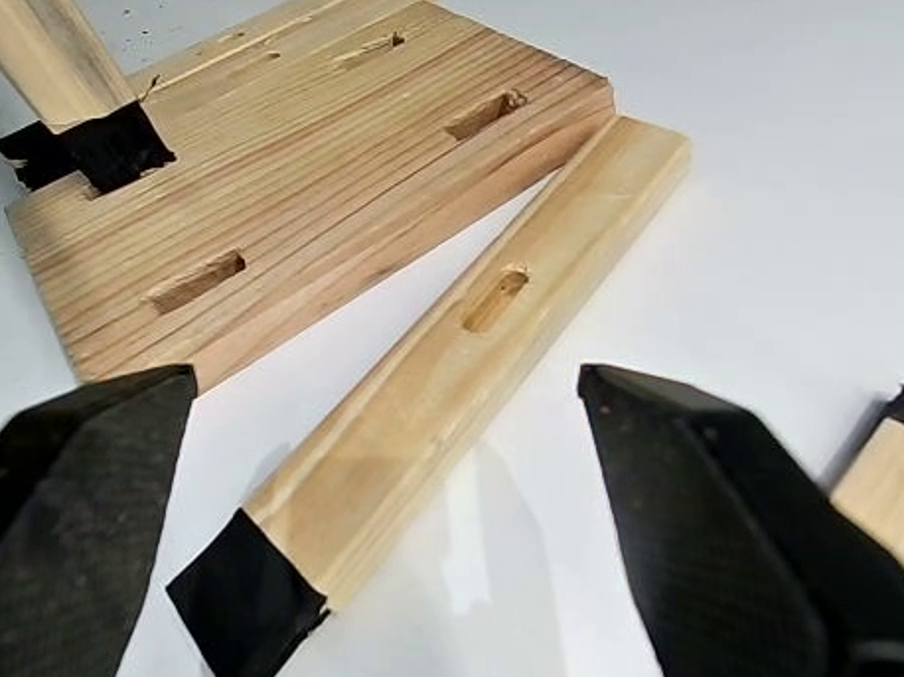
**Question:** Estimate the true distance between the seat board at (322, 170) and the loose leg at (462, 368). Give it in cm. Roughly is fine.
**Answer:** 11 cm

**Question:** How much is the width of the loose leg? Give it in cm. Roughly is fine.
**Answer:** 4 cm

**Question:** how long the loose leg in real life
Give it in cm. Roughly is fine.
**Answer:** 22 cm

